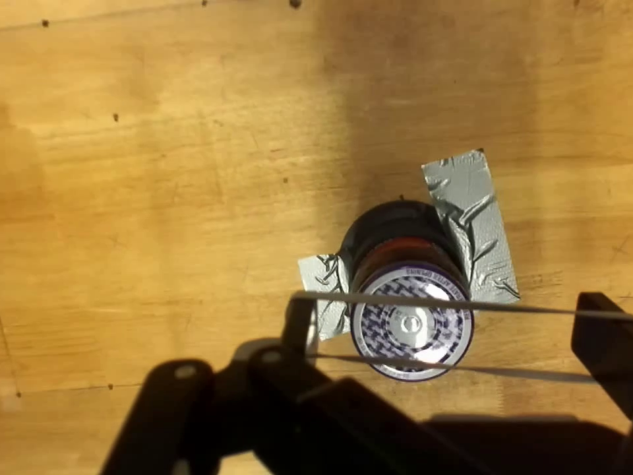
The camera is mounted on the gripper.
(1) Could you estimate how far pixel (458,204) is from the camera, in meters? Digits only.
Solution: 0.366
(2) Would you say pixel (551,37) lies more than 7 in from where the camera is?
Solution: yes
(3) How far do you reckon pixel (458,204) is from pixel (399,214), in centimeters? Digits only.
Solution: 5.3
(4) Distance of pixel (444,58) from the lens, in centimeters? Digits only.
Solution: 34.8
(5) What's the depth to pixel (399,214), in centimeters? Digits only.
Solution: 34.9
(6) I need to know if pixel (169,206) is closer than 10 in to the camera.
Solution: no
